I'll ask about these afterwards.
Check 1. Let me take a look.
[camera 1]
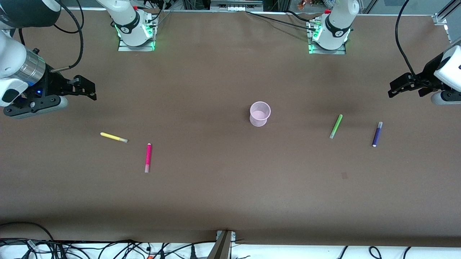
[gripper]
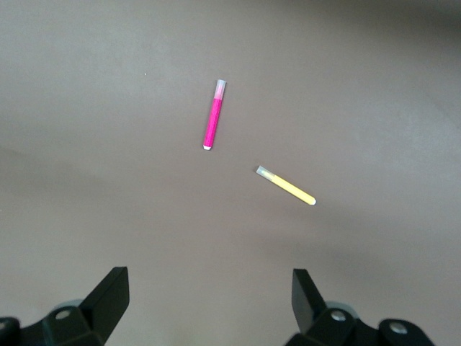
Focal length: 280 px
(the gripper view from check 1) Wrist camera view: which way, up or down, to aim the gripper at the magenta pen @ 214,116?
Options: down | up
up
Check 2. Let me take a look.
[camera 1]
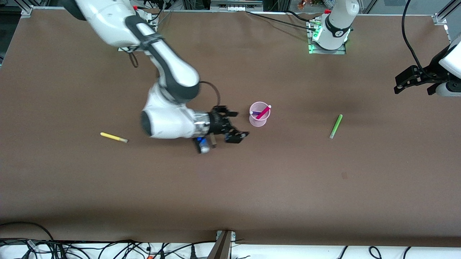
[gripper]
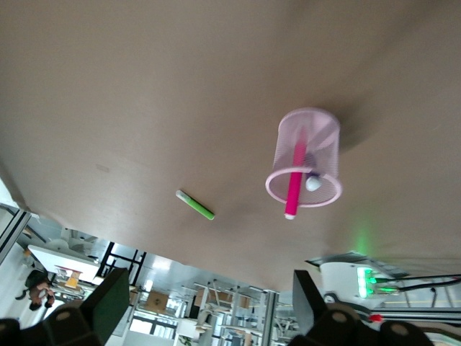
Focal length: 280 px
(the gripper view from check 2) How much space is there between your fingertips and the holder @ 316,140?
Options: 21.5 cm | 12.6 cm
21.5 cm
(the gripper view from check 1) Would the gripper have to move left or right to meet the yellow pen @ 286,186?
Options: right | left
right
